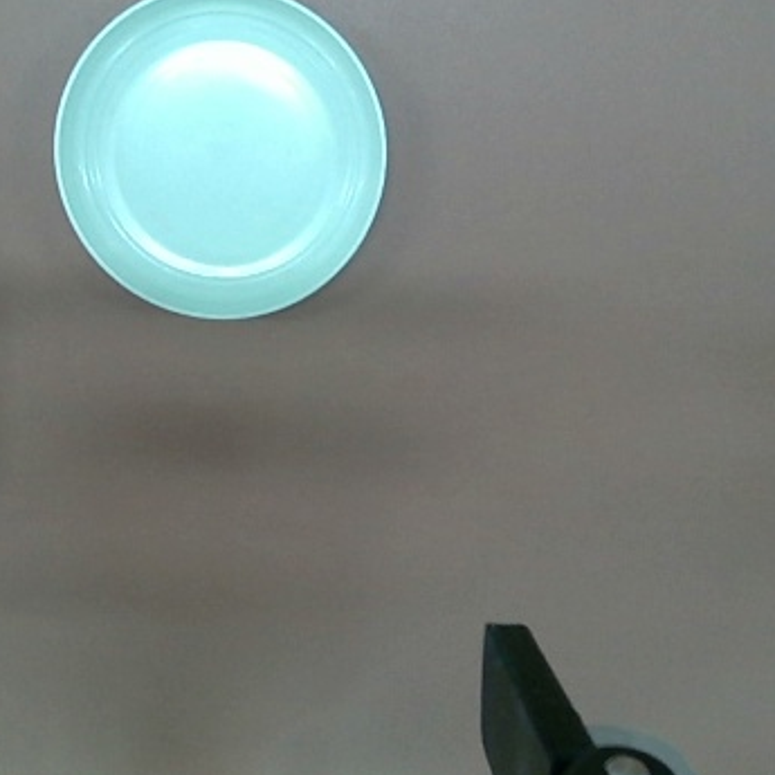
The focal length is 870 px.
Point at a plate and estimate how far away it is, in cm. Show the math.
Position in the image: (219, 144)
Endpoints: (55, 150), (385, 150)
Apparent size = 385 - 55 = 330 px
Actual size ≈ 19.7 cm
Distance from the camera = focal length * actual size / apparent size = 870 * 19.7 / 330 = 51.9 cm
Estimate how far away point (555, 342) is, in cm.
57.2
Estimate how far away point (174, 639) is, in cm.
61.6
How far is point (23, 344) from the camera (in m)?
0.57
